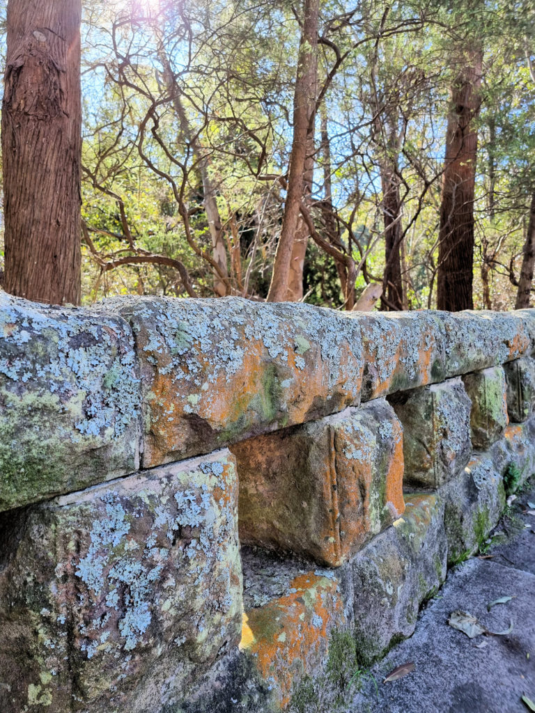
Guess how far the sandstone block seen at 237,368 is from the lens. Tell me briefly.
About 5.8 feet.
